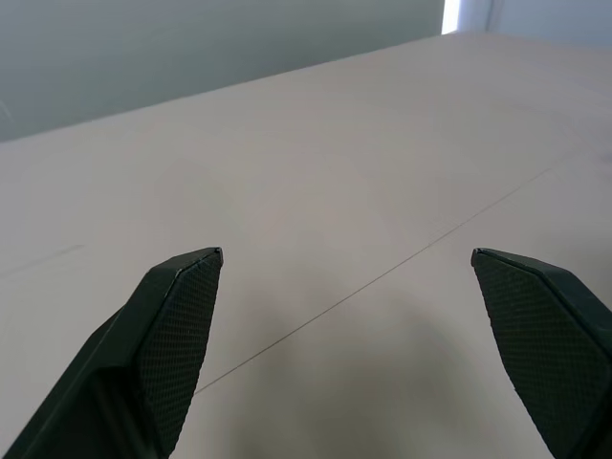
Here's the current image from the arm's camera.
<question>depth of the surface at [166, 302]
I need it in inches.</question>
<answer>Roughly 2.6 inches</answer>
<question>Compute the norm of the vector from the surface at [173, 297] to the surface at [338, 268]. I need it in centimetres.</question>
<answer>Roughly 17.4 centimetres</answer>
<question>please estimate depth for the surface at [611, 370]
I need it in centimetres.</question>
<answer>Roughly 5.7 centimetres</answer>
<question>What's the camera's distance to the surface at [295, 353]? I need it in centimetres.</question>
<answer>Roughly 18.6 centimetres</answer>
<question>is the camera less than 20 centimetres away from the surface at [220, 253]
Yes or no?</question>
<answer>Yes</answer>
